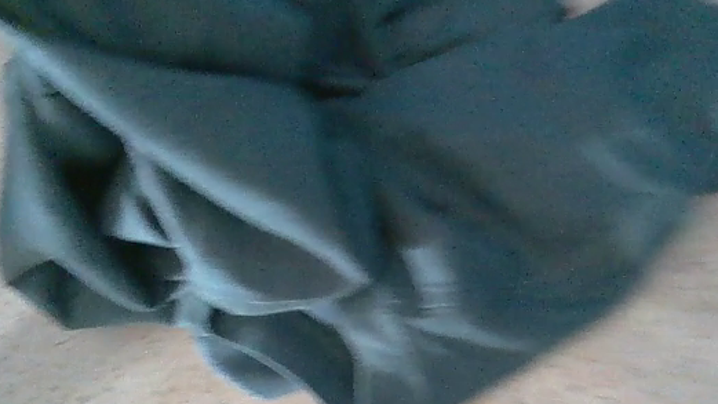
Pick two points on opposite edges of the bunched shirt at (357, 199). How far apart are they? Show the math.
True size ≈ 29.7 cm
Opposite edges: (0, 199), (695, 199)
Apparent size = 695 − 0 = 695 px
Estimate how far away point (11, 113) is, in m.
0.203
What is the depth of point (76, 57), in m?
0.146
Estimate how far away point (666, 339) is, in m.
0.233
